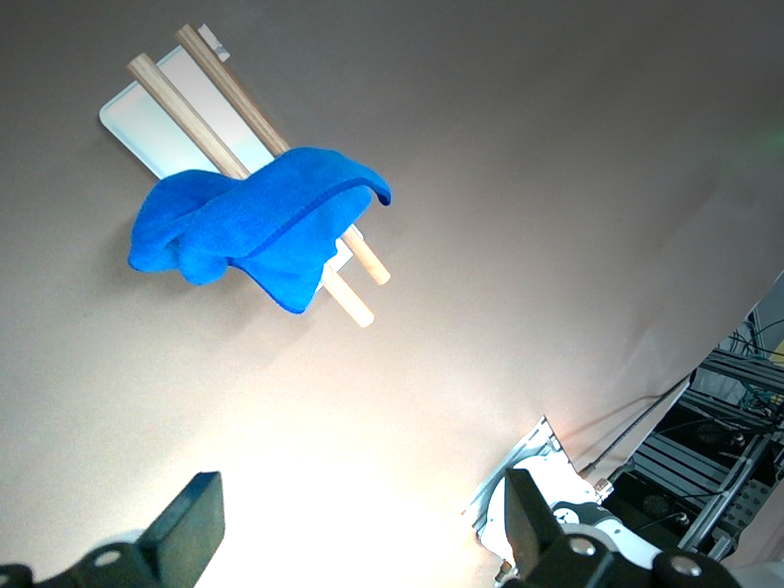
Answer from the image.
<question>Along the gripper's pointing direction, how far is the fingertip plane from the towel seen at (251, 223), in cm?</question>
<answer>Looks like 14.7 centimeters.</answer>
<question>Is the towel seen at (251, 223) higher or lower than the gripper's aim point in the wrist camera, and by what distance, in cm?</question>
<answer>9.8 centimeters up.</answer>
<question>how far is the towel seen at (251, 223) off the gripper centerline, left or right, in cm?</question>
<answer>8.2 centimeters left, approximately.</answer>
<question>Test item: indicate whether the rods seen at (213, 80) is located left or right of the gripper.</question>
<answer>That's left.</answer>
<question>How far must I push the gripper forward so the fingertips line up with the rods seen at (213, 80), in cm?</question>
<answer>17.1 centimeters or so.</answer>
